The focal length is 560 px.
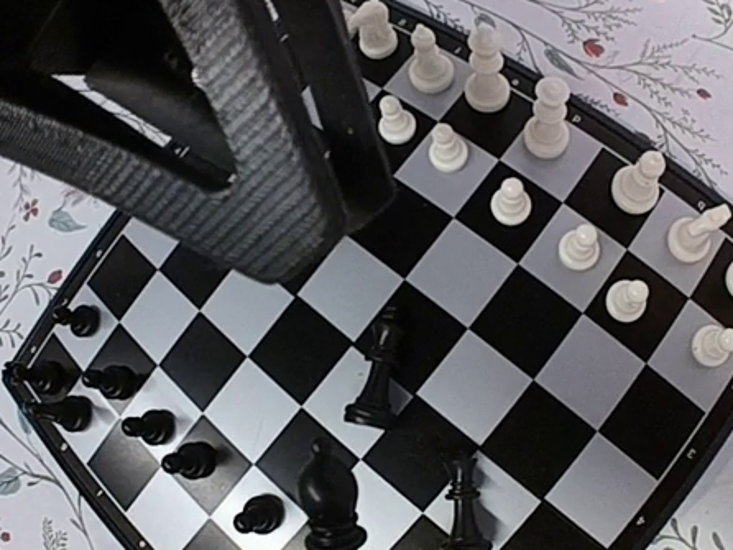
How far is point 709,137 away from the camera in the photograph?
22.2cm

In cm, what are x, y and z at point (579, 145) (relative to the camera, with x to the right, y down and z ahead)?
(8.8, -5.4, 21.7)

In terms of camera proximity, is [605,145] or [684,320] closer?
[684,320]

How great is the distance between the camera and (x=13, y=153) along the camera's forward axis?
2.81 inches

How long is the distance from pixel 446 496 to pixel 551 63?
200mm

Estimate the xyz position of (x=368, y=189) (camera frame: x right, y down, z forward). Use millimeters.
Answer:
(1, -17, 111)

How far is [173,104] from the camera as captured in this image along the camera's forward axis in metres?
0.11

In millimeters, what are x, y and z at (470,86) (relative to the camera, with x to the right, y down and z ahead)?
(44, -79, 223)

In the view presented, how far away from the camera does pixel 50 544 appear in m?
0.24

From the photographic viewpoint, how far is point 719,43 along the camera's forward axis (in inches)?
9.10

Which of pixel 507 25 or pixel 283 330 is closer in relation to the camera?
pixel 283 330

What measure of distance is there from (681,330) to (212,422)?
0.19 m

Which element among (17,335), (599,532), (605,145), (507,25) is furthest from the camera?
(17,335)

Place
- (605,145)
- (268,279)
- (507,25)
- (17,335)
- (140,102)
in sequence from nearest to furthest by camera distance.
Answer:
(268,279) → (140,102) → (605,145) → (507,25) → (17,335)

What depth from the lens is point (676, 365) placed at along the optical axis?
189mm

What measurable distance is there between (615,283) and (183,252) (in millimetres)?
184

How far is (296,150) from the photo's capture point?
69 millimetres

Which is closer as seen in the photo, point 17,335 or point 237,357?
point 237,357

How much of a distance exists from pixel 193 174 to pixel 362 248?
0.15m

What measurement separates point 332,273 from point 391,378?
49mm

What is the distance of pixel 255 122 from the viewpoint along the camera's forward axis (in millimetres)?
68

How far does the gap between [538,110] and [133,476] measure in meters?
0.23

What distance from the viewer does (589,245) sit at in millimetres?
189
